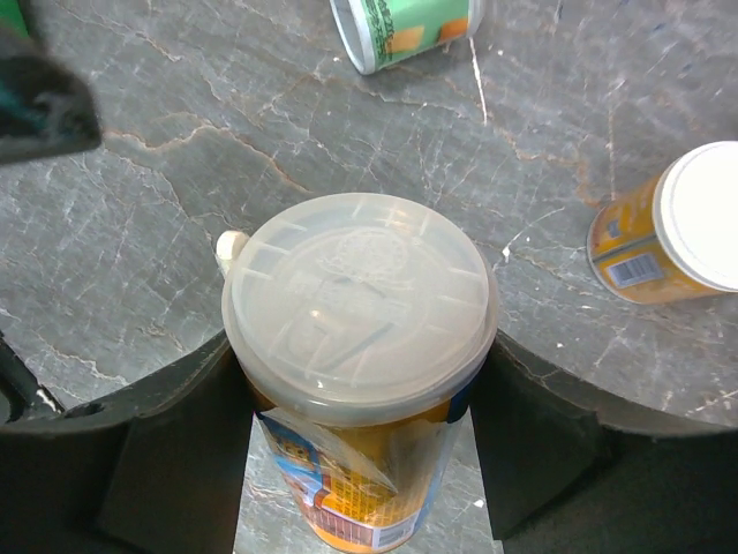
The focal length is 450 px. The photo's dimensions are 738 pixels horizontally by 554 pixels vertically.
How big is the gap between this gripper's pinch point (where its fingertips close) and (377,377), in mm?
60

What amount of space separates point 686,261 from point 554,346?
8.4cm

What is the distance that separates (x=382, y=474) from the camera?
114mm

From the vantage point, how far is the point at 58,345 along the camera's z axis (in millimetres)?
252

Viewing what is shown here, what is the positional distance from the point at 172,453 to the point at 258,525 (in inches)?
7.50

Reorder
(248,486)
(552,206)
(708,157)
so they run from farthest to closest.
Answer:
1. (552,206)
2. (248,486)
3. (708,157)

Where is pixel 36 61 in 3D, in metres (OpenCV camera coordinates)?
(-0.053, -0.034, 0.071)

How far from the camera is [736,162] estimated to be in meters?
0.194

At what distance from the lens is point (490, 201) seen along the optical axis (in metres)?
0.266

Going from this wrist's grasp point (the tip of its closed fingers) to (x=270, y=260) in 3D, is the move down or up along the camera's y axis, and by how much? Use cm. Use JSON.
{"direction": "up", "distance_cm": 2.1}

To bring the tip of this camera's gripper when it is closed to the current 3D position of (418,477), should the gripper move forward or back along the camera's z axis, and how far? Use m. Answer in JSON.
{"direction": "back", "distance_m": 0.026}

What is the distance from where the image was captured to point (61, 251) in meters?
0.262

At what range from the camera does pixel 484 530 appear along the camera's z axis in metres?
0.236

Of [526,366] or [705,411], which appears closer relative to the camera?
[526,366]

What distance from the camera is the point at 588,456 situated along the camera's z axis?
6.4cm

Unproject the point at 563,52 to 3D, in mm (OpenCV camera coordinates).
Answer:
(123, -143, 283)

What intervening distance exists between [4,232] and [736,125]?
17.61 inches

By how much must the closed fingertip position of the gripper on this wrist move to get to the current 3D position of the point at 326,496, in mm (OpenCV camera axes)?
(-10, 46, -20)

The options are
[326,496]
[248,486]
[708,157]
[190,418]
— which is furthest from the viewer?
[248,486]

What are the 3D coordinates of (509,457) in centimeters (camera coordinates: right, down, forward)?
(3.1, 4.0, 10.0)

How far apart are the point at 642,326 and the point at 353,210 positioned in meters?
0.214

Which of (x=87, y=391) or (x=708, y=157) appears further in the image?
(x=87, y=391)

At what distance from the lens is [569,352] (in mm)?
252

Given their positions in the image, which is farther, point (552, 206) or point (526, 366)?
point (552, 206)

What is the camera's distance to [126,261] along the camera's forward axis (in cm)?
26.1

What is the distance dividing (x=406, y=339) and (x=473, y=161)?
0.202m

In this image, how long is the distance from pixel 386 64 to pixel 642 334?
0.211 meters
